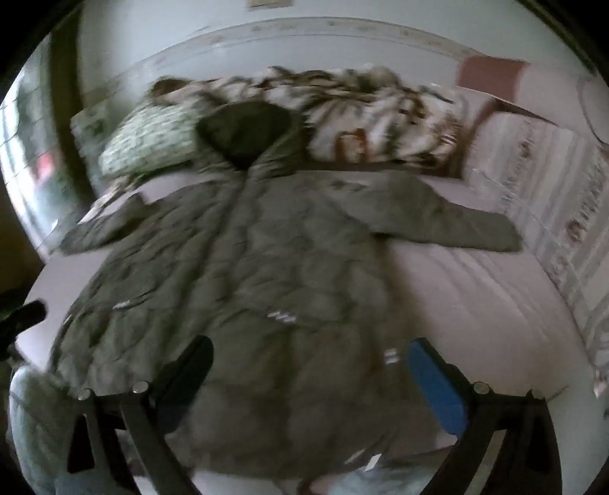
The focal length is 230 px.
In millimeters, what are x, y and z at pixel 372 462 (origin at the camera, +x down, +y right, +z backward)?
(154, 51, -134)

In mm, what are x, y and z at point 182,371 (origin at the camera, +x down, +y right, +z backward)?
(40, -49, -76)

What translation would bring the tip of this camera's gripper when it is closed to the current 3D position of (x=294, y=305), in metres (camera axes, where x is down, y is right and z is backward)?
(0.004, -0.016, -0.118)

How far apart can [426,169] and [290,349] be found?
27.17 inches

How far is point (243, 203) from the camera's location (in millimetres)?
457

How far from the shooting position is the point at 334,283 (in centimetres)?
27.4

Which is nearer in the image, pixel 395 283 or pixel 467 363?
pixel 467 363

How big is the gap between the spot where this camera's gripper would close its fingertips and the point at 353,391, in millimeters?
84

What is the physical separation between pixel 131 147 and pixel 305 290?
78.3 centimetres

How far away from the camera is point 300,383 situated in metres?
0.183

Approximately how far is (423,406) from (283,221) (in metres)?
0.335

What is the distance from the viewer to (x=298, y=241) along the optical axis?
1.148ft

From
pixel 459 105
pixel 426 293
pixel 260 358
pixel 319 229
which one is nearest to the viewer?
pixel 260 358

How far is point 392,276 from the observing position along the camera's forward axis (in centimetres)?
32.6

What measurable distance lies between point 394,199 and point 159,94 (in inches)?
35.12

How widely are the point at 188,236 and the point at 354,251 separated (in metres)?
0.283

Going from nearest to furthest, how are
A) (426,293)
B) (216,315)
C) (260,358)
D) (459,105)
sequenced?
(260,358) → (216,315) → (426,293) → (459,105)

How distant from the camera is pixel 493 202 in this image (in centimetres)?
51.5

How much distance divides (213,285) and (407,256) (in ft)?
0.967

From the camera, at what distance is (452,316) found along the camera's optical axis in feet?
0.879

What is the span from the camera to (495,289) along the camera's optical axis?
29.5 cm

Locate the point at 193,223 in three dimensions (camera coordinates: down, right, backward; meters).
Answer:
(-0.085, -0.217, -0.406)

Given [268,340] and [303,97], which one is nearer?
[268,340]

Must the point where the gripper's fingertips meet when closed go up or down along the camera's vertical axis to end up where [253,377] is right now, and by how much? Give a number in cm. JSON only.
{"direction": "down", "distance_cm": 5.8}

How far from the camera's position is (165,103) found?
0.553 metres

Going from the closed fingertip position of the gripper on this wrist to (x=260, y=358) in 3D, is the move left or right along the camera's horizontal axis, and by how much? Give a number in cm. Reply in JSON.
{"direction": "left", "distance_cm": 4.4}

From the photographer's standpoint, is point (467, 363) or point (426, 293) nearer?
point (467, 363)
